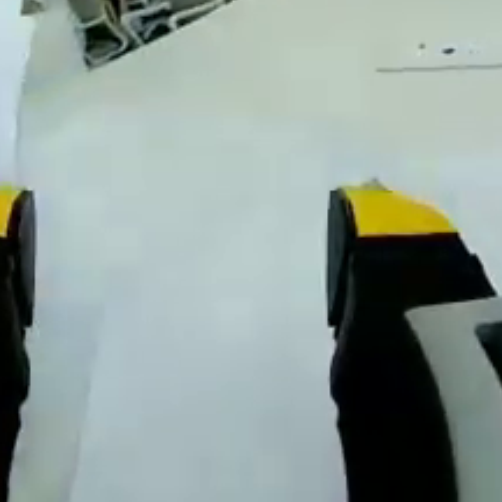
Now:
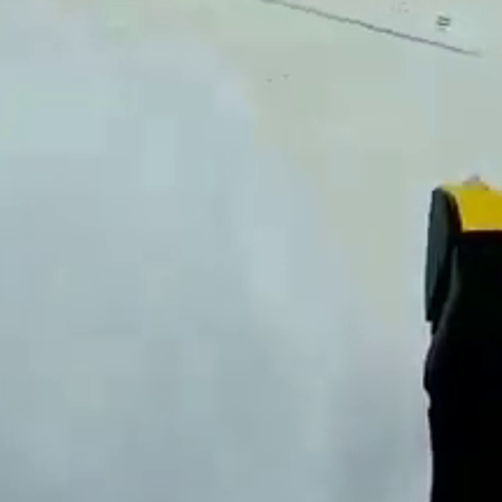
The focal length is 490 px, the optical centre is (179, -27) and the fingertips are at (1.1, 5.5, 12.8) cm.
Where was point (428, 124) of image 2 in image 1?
out of view
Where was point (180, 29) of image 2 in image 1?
[424, 124]
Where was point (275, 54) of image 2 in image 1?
out of view
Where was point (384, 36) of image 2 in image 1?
out of view
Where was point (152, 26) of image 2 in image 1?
[390, 130]
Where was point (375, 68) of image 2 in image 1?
out of view
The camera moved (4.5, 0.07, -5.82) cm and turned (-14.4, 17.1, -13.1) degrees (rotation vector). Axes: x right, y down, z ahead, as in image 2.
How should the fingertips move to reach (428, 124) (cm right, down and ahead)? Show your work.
Same point in image 1: out of view, so can't triangulate
Depth ≈ 24.1 cm
Right of the camera ≈ 14.0 cm
Down from the camera ≈ 8.5 cm
Offset = (right, down, depth) - fingertips = (14.0, 8.5, 24.1) - (1.1, 5.5, 12.8) = (12.9, 3.0, 11.3) cm
Would closing now pinch that exact spot? no
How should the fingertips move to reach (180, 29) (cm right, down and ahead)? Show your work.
Same point in image 1: (424, 124)
Lens distortion: too large to triangulate
Depth ≈ 36.1 cm
Right of the camera = (x - centre x) × depth / focal length = (180 - 179) × 36.1 / 490 = 0.1 cm
Down from the camera = (y - centre y) × depth / focal length = (29 - (-27)) × 36.1 / 490 = 4.1 cm
Offset = (right, down, depth) - fingertips = (0.1, 4.1, 36.1) - (1.1, 5.5, 12.8) = (-1.0, -1.4, 23.3) cm
Would closing now pinch that exact spot? no
